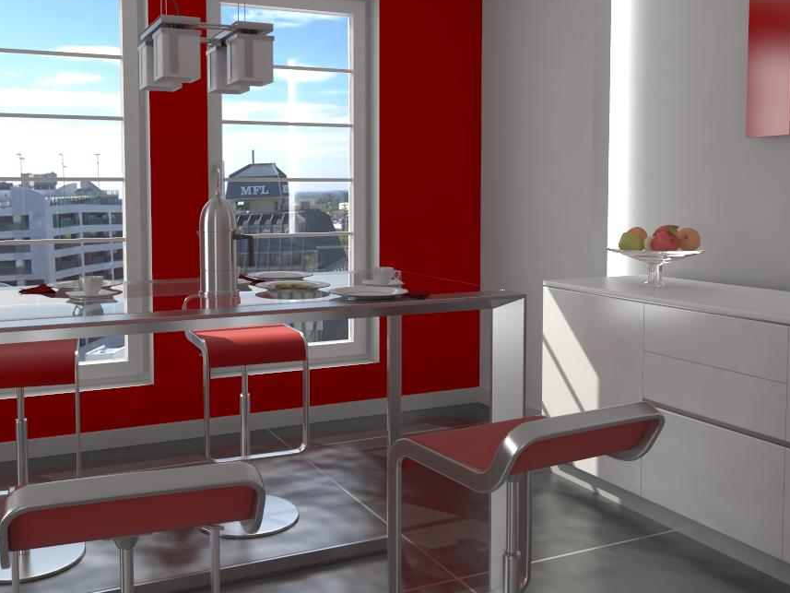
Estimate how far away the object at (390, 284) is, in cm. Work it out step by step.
Edges: (362, 281), (402, 283)
Actual span ≈ 12.0 cm
Span in the image = sqrt((402 - 362)^2 + (283 - 281)^2) = 40 px
Focal length ≈ 820 px
Depth = focal length * actual span / span in the image = 820 * 12.0 / 40 = 246.0 cm
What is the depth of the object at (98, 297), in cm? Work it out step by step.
Edges: (68, 296), (122, 292)
Actual span ≈ 14.6 cm
Span in the image = sqrt((122 - 68)^2 + (296 - 292)^2) = 54 px
Depth = focal length * actual span / span in the image = 820 * 14.6 / 54 = 221.7 cm
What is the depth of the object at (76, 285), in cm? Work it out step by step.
Edges: (47, 284), (122, 284)
Actual span ≈ 21.8 cm
Span in the image = 122 - 47 = 75 px
Depth = focal length * actual span / span in the image = 820 * 21.8 / 75 = 238.3 cm
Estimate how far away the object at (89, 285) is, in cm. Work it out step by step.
Edges: (77, 282), (103, 282)
Actual span ≈ 7.0 cm
Span in the image = 103 - 77 = 26 px
Depth = focal length * actual span / span in the image = 820 * 7.0 / 26 = 220.8 cm
